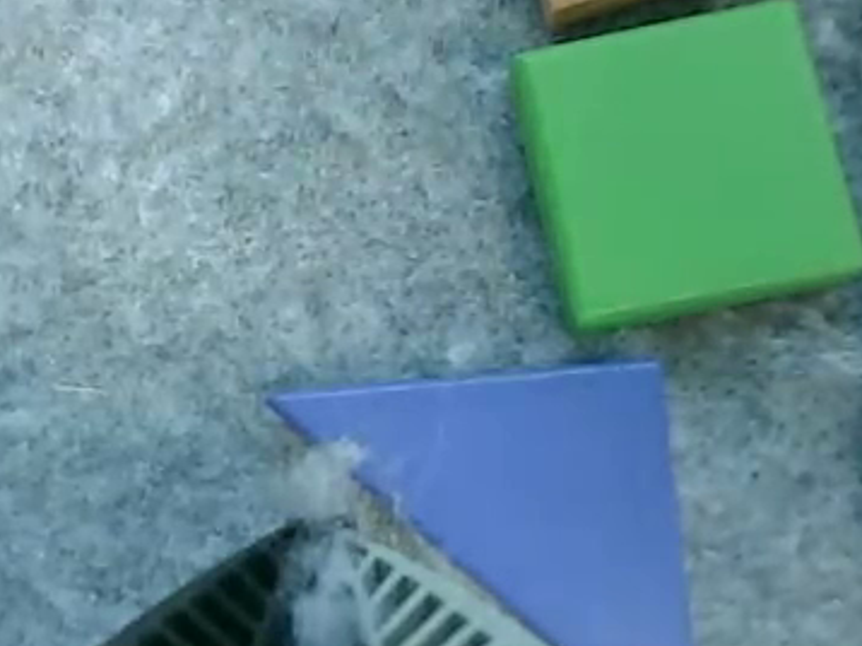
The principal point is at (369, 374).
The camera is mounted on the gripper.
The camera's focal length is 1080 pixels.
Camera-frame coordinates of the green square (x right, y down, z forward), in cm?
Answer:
(3.8, -2.3, 12.9)
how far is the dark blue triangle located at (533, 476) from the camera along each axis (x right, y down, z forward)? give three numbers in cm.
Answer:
(1.9, 1.2, 12.7)
